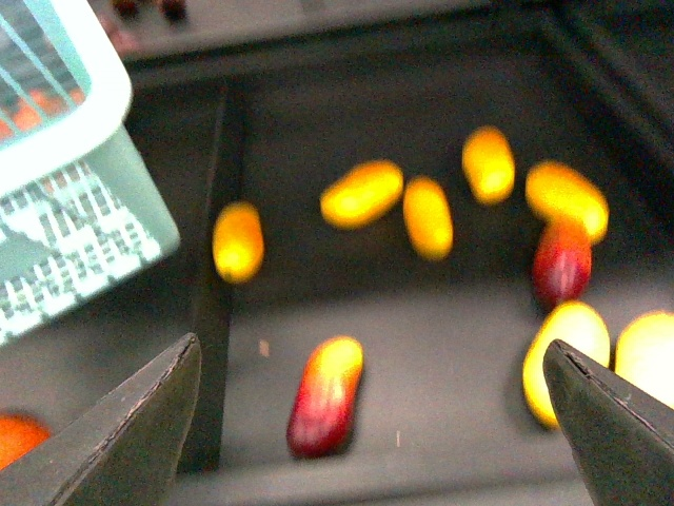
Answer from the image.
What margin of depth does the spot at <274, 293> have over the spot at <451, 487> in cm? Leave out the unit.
19.1
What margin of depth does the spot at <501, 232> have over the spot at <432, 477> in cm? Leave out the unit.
20.3
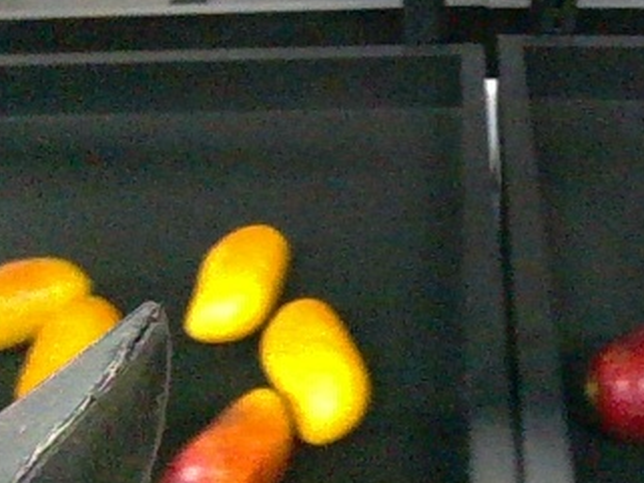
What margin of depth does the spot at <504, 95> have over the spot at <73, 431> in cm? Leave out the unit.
69.8
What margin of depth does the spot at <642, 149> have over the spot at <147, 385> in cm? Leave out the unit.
71.1
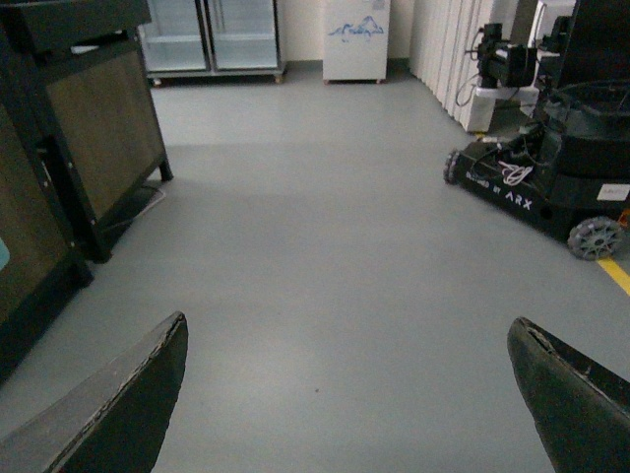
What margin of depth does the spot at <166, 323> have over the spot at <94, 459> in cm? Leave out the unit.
2.6
